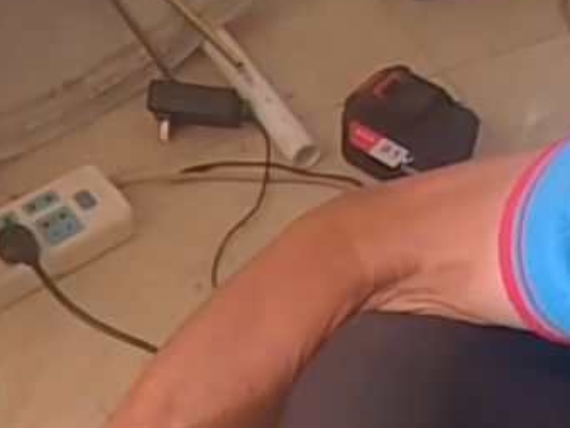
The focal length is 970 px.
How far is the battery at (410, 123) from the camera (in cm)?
87.1
